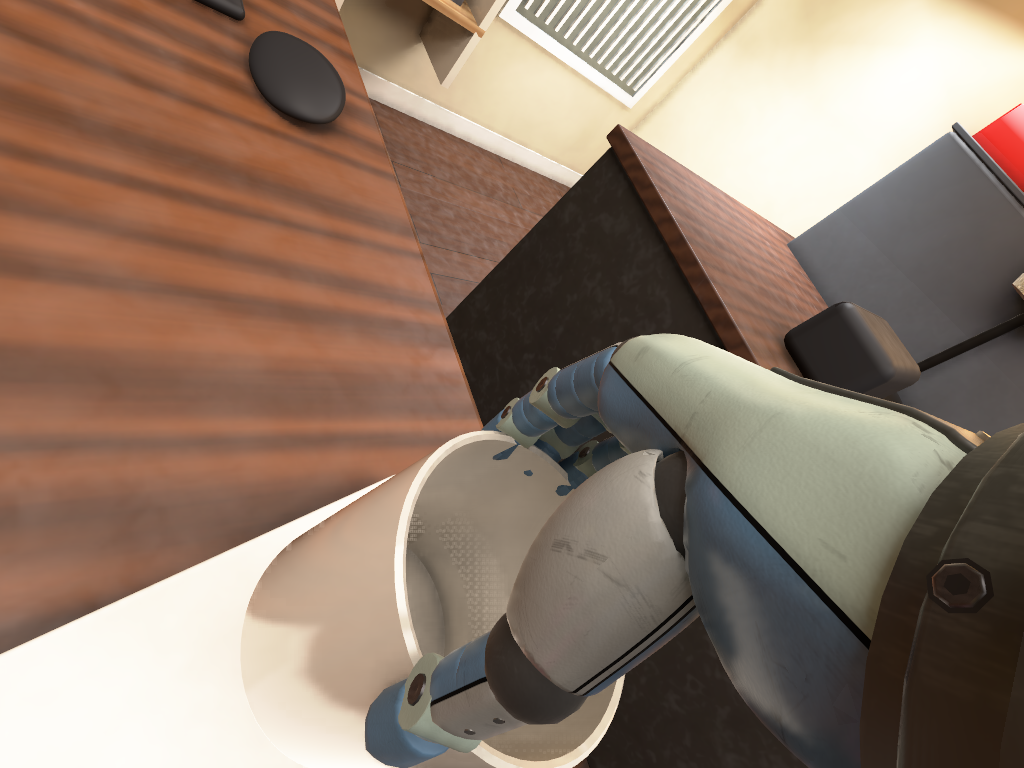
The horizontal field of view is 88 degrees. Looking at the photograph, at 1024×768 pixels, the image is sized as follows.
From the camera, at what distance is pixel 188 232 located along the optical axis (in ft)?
1.221

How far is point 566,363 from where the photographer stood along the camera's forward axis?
1283 mm

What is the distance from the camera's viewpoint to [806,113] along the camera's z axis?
7.069 ft

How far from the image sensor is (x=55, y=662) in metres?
0.210

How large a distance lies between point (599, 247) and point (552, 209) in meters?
0.190

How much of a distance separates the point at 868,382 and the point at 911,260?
833 mm

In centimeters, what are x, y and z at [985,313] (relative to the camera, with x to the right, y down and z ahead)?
(128.3, -19.1, 143.4)

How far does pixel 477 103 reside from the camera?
7.482 ft

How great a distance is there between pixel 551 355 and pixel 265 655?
1.182m

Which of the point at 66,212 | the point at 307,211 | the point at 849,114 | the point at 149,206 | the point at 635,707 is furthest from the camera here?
the point at 849,114

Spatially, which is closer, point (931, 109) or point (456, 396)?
point (456, 396)

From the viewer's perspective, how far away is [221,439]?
0.316 meters

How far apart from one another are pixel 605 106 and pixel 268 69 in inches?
94.07

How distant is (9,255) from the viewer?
0.293 m

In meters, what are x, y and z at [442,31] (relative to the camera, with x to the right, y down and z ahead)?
(-0.241, -1.222, 1.834)

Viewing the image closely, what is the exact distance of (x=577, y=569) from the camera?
76 millimetres

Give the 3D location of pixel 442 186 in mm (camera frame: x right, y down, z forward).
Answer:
(-275, -781, 2092)

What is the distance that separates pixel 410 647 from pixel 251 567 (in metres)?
0.196

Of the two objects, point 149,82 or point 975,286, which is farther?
point 975,286

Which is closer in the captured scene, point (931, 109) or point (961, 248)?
point (961, 248)

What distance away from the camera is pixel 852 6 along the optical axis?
2.047 m

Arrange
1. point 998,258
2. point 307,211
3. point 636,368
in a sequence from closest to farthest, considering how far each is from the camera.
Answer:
point 636,368
point 307,211
point 998,258

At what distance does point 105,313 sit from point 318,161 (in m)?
0.261
